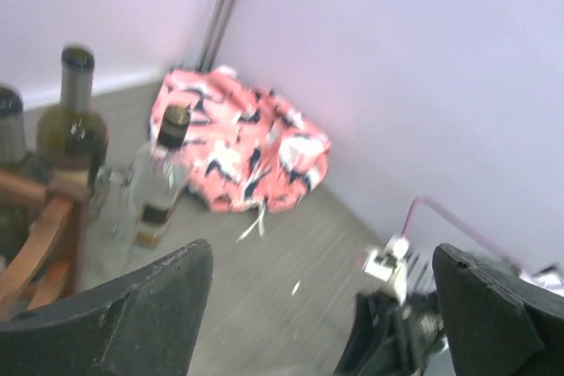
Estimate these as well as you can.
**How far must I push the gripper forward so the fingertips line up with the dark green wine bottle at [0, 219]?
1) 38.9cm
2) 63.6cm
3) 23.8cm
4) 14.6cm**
4)

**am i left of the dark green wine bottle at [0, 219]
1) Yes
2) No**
2)

